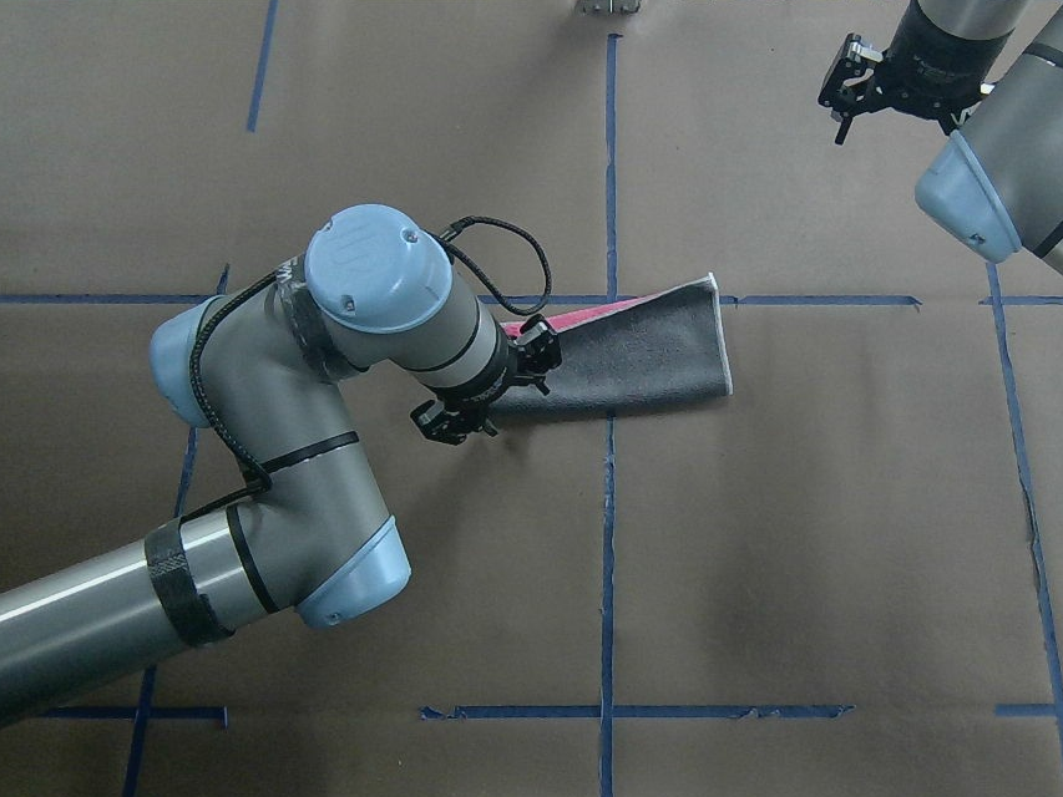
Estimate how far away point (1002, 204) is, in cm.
51.2
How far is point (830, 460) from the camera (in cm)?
83.7
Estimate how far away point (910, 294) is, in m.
0.900
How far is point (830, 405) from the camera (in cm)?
85.9
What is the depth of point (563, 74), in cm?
99.4
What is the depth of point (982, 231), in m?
0.519
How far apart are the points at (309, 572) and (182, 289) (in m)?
0.492
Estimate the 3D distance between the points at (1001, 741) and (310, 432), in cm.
62.1
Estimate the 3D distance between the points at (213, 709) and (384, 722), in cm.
15.0
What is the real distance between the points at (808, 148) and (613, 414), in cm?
38.1
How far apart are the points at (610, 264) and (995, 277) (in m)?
0.401
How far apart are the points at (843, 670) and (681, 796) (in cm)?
17.7
